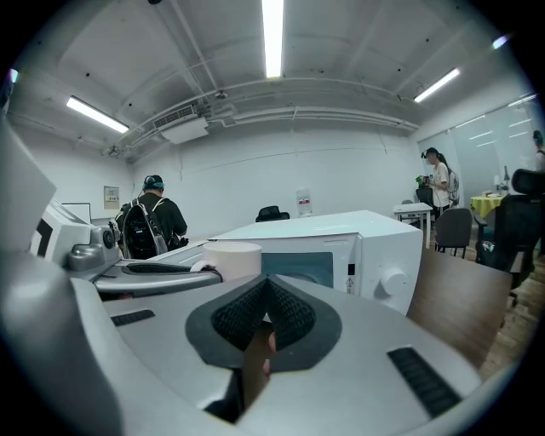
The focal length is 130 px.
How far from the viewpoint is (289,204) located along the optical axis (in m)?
2.469

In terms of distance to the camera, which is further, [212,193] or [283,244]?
[212,193]

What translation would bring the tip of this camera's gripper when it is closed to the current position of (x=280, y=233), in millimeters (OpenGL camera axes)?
(27, 12, -160)

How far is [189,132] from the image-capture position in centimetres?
203.4

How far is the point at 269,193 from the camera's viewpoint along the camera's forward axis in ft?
8.120

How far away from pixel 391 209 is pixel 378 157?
1.282 meters

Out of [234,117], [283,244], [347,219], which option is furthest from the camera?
[234,117]

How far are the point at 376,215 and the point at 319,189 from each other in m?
2.349

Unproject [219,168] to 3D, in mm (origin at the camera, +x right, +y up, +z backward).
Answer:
(-1067, 950, -2487)

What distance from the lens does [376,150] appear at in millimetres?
2406

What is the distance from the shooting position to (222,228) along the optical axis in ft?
8.251

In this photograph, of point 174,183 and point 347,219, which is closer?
point 347,219

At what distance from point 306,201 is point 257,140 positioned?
1.588 metres

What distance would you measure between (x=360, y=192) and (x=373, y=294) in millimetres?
2945

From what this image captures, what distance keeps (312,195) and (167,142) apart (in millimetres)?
3677

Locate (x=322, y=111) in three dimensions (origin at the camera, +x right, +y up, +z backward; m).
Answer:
(0.962, 1.921, -1.934)

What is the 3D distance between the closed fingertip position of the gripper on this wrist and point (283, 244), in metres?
0.134

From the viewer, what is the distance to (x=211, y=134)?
8.065 feet

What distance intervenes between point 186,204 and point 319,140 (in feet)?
10.455

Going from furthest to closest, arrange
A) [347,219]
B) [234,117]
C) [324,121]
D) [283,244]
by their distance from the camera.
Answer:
[324,121] > [234,117] > [347,219] > [283,244]

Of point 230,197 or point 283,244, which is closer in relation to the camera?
point 283,244

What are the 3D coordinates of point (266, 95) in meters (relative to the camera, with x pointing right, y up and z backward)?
(-0.086, 2.194, -1.894)

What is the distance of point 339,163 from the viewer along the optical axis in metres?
2.431

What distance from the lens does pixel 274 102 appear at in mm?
2112

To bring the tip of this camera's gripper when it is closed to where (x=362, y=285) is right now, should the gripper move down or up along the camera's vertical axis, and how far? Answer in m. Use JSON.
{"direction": "down", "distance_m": 0.063}

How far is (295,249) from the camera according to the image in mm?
229

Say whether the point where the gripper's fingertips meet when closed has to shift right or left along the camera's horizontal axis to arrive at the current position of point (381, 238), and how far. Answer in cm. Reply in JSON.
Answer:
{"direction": "right", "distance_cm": 16.0}
